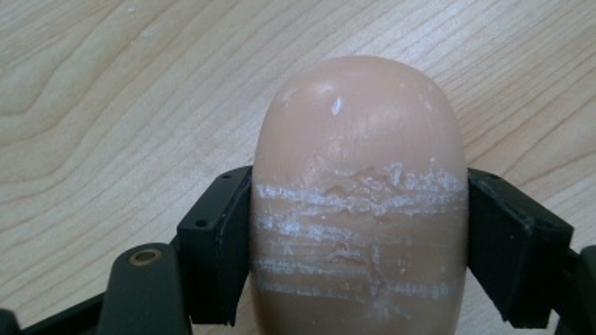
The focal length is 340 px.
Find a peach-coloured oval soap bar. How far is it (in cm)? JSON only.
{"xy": [359, 213], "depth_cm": 7.3}
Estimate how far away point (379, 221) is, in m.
0.07
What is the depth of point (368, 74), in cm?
8.1
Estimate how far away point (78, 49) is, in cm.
12.2
